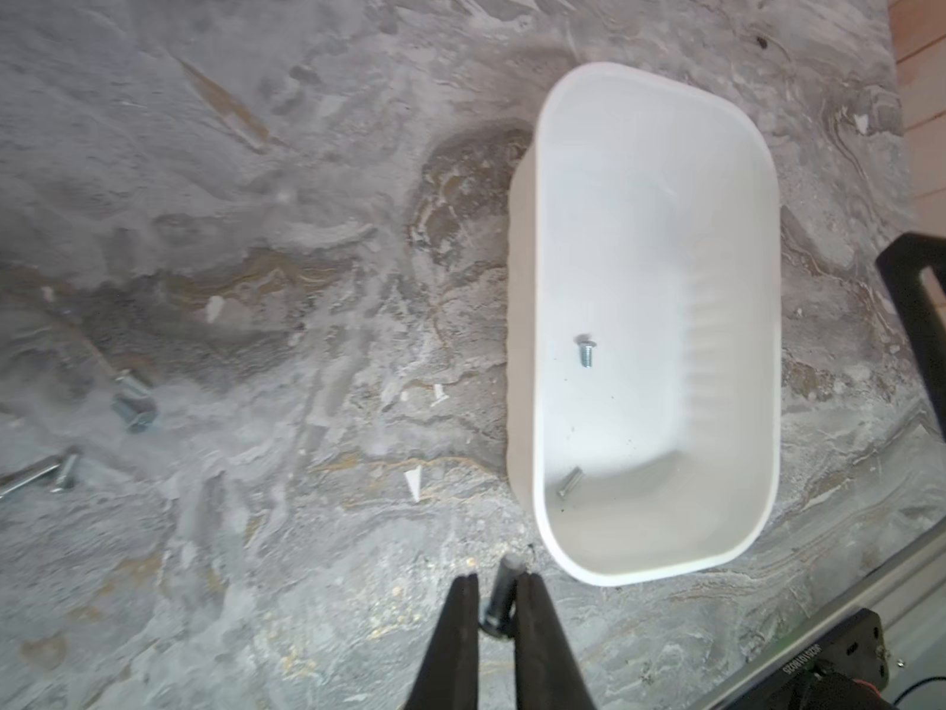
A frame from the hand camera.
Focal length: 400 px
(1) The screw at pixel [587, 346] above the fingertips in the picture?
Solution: yes
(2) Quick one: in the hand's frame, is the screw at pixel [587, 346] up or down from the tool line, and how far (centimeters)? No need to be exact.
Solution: down 2 cm
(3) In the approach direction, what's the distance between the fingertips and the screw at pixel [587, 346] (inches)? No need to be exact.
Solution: 7 in
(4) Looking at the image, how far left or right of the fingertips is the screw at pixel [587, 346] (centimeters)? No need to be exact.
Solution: right 6 cm
